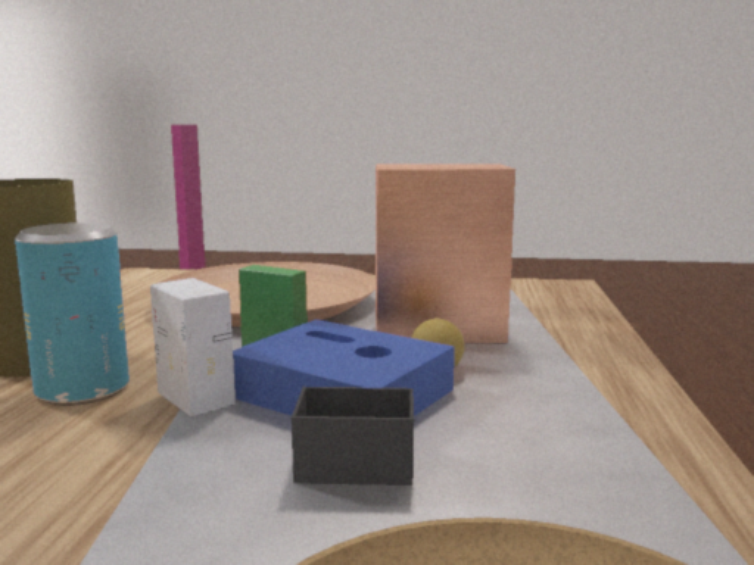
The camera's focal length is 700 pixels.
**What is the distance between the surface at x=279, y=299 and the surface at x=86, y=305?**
150 millimetres

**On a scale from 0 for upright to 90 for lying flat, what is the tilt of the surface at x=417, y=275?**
0 deg

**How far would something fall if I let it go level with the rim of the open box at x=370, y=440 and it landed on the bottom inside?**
37 millimetres

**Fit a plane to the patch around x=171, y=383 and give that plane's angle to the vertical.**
0 deg

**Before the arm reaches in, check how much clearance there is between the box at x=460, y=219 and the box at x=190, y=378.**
163 millimetres

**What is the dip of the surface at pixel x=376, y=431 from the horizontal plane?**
90 deg

